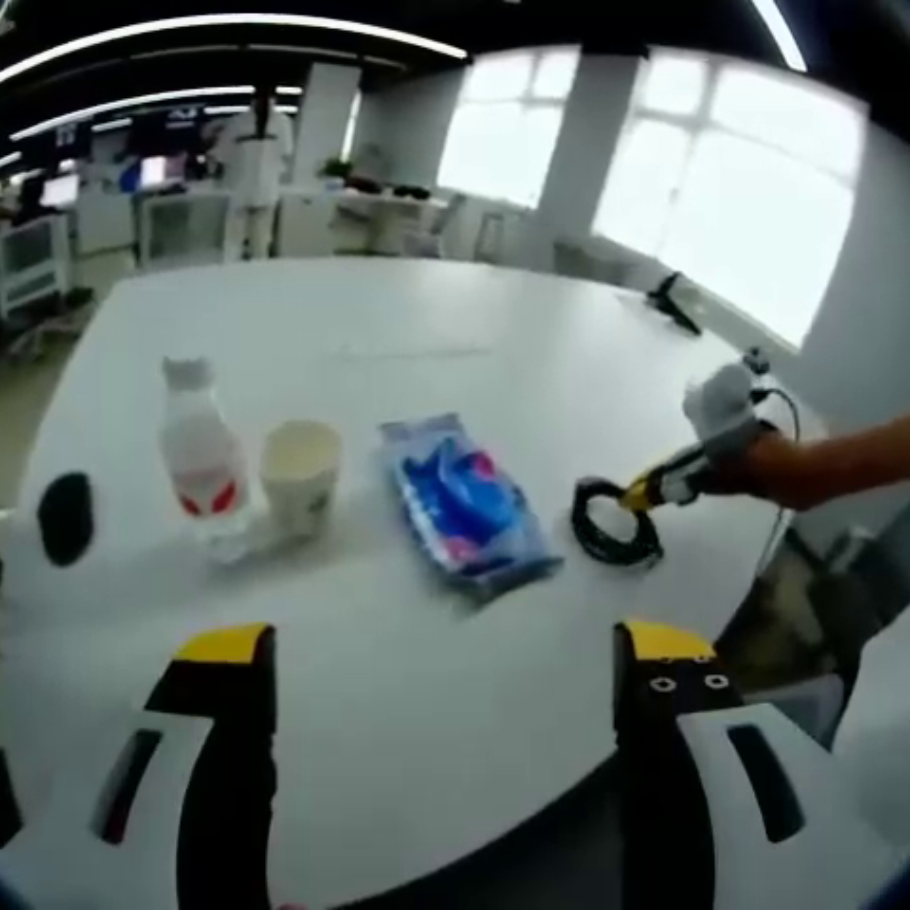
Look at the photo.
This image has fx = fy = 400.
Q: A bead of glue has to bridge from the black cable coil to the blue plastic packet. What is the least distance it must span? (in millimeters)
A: 49 mm.
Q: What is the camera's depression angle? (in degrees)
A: 39°.
